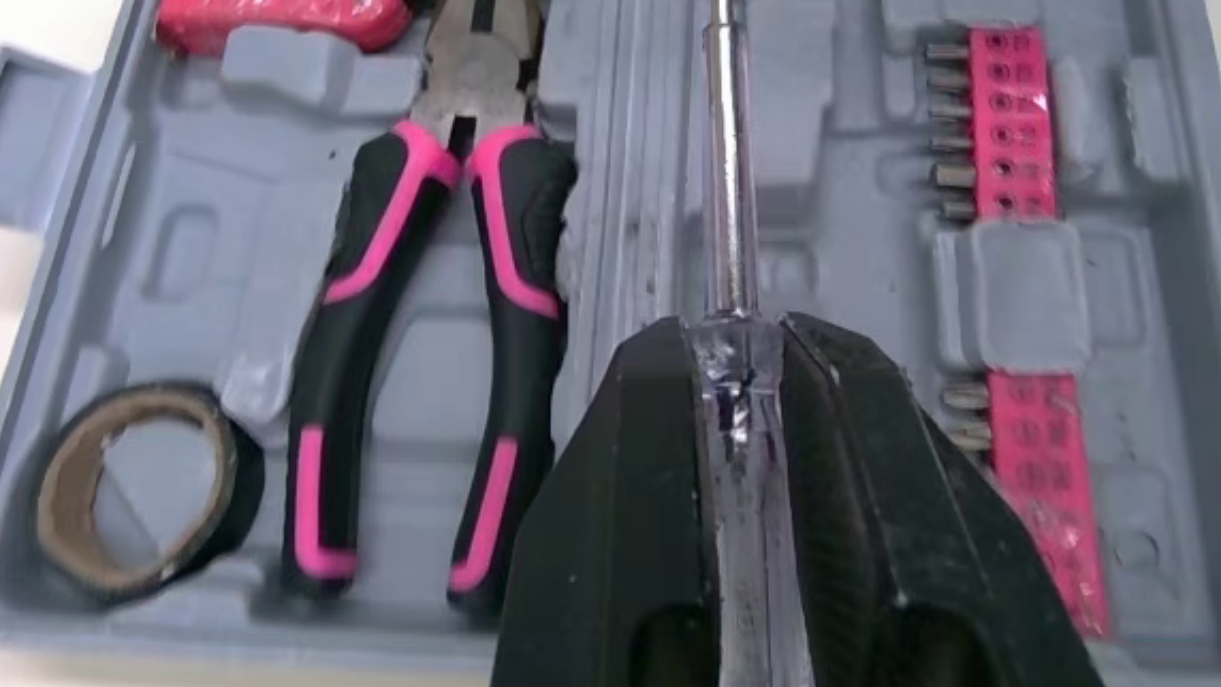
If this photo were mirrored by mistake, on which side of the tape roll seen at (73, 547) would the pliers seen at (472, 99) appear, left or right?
Left.
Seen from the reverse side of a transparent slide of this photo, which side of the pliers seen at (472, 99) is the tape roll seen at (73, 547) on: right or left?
Right.
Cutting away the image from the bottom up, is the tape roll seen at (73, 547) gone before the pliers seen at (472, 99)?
Yes.
